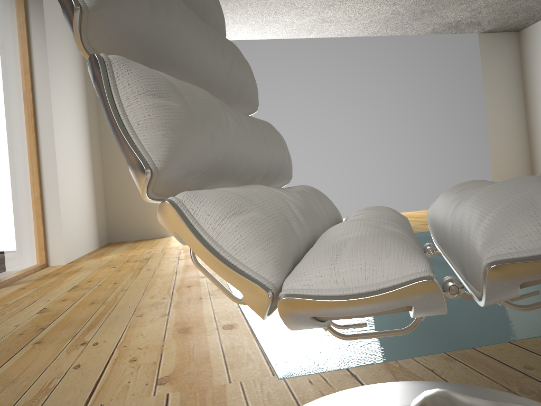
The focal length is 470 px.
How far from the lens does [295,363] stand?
3.47 ft

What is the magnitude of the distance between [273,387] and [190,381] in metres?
0.19

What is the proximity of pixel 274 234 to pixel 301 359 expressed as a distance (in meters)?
0.76

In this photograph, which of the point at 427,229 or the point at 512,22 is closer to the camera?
the point at 427,229

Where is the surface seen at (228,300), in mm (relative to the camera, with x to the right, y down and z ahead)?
(-161, 427, 1800)

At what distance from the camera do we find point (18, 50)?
3.45 meters

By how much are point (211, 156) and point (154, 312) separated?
4.48 ft

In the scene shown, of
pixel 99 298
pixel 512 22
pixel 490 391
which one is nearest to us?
pixel 490 391

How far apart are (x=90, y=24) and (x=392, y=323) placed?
44.5 inches

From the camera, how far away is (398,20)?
5906 mm

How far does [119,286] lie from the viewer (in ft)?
7.72

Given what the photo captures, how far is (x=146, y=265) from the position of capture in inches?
124

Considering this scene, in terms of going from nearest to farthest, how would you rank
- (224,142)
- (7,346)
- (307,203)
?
(224,142) < (307,203) < (7,346)

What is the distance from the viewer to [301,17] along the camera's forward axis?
5.51 m

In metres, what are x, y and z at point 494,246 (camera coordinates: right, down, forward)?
(0.16, 0.04, 0.34)

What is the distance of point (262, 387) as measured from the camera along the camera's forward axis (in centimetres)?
94

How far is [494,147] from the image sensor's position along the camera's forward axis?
6715 mm

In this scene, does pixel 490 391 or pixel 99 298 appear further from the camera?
pixel 99 298

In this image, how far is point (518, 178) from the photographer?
443 mm

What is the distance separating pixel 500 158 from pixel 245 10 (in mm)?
4201

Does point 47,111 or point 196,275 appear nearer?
point 196,275

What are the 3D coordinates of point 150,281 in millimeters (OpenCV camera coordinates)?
(-621, 480, 2429)

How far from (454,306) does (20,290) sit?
2.22 m
